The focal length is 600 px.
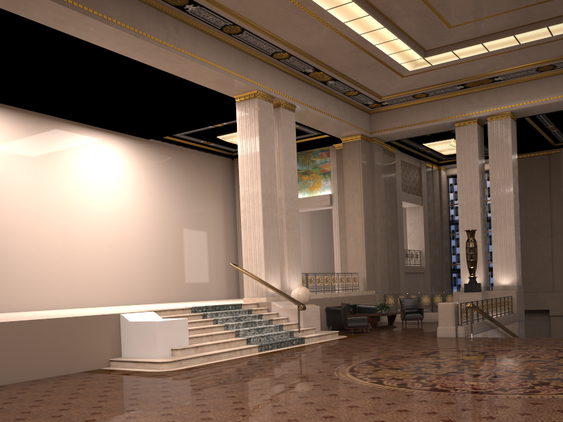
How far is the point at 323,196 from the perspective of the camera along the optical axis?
2193 cm

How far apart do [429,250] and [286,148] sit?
35.4 ft

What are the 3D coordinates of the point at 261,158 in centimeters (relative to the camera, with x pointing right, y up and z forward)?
(-51, 131, 1571)

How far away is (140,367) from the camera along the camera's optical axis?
10326mm

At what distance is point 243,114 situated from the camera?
16081mm

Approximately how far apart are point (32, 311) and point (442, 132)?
45.9ft

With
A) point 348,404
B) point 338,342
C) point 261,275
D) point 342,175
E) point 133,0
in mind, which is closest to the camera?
point 348,404

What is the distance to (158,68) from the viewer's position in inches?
557

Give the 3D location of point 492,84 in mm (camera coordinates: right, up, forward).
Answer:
(6413, 3800, 18694)

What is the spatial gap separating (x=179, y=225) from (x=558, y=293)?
1477 centimetres

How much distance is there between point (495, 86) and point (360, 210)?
560cm

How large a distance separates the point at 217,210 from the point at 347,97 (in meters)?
6.57

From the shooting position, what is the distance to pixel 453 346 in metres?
11.7

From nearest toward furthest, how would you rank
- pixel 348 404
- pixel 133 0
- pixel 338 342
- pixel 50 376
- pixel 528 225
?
pixel 348 404
pixel 50 376
pixel 133 0
pixel 338 342
pixel 528 225

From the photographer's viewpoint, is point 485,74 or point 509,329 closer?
point 509,329

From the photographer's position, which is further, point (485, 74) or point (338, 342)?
point (485, 74)

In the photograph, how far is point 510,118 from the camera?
728 inches

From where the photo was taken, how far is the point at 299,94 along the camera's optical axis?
17.4 m

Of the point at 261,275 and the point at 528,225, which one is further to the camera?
the point at 528,225

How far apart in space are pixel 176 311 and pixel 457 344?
6.00m

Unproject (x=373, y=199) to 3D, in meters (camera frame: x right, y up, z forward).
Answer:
(3.18, 0.40, 20.88)

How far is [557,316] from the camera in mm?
22923

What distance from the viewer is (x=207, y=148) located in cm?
2234
